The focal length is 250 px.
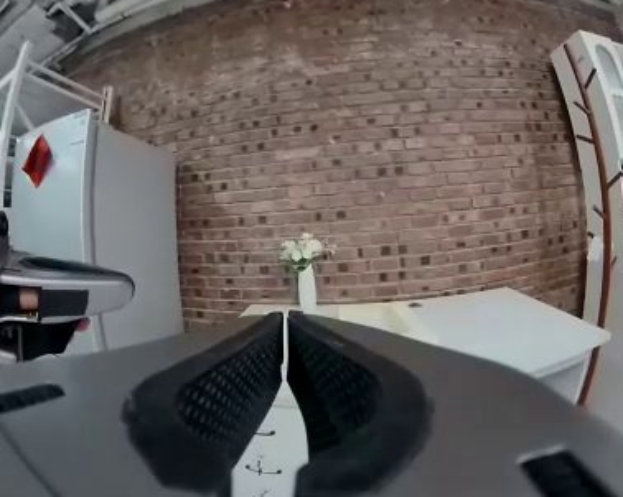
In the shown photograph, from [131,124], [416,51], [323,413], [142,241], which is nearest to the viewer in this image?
[323,413]

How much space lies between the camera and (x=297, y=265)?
3.342 ft

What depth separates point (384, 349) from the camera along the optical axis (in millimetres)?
86

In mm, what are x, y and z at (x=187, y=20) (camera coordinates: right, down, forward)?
(-744, -1339, 976)

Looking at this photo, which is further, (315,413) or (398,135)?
(398,135)

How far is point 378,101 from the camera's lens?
99.0 centimetres

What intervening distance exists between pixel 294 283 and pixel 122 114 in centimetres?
140.1

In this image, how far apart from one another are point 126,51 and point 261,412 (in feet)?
6.568

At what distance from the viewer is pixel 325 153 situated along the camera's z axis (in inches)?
41.25

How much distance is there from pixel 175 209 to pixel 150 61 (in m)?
0.972

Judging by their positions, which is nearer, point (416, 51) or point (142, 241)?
point (142, 241)

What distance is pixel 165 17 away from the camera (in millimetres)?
977

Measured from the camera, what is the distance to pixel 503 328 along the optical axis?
0.719m

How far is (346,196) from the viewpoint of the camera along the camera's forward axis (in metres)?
1.070

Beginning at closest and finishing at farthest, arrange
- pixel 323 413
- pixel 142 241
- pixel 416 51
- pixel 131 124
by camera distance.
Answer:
pixel 323 413 → pixel 142 241 → pixel 416 51 → pixel 131 124

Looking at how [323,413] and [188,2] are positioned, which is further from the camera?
[188,2]

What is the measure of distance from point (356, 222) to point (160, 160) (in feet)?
3.017

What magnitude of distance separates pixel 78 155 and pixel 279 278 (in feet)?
3.020

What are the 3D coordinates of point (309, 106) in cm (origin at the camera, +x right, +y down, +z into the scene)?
(-0.3, -65.2, 101.8)

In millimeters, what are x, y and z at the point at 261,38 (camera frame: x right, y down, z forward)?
(-248, -1076, 973)

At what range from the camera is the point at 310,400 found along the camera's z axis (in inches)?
4.00

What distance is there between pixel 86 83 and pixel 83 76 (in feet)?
0.328

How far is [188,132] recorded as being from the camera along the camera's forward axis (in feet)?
3.544
